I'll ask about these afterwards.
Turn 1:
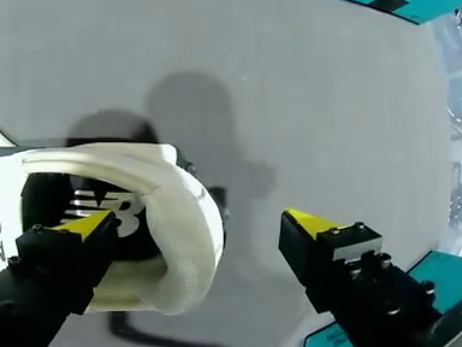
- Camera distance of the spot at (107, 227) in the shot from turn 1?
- It's 9.6cm away.
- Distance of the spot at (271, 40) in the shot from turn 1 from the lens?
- Roughly 20.6cm.
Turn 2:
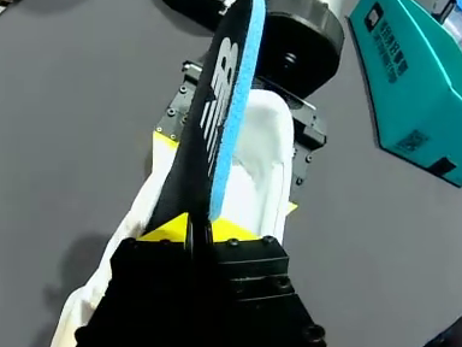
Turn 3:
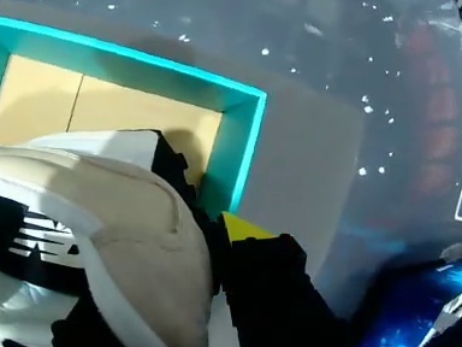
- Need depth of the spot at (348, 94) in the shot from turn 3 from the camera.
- 43.9cm or so.
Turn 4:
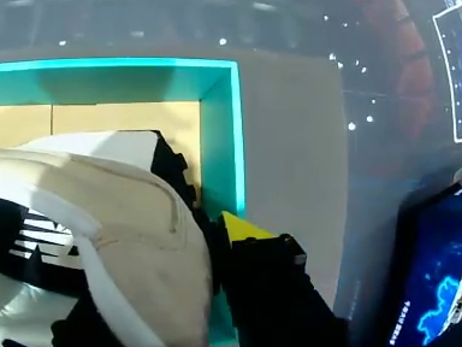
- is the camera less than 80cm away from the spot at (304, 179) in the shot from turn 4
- Yes
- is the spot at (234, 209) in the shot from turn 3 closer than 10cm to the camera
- No
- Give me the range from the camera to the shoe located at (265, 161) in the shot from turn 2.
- That's 15.3cm.
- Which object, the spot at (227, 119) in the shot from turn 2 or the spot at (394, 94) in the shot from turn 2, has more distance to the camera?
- That's the spot at (394, 94) in the shot from turn 2.
